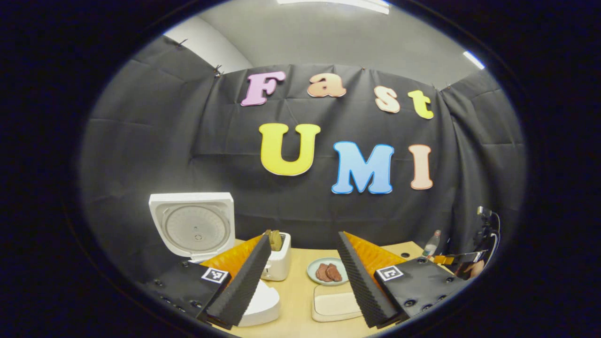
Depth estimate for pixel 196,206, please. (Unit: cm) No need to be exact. approximately 32 centimetres
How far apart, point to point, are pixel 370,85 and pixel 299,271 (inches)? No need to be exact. approximately 51 inches
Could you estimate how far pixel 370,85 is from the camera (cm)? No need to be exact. approximately 77 centimetres
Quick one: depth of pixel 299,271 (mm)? approximately 541 millimetres
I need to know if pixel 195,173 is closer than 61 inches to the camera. yes
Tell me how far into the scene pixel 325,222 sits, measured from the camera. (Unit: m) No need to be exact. approximately 0.80 metres
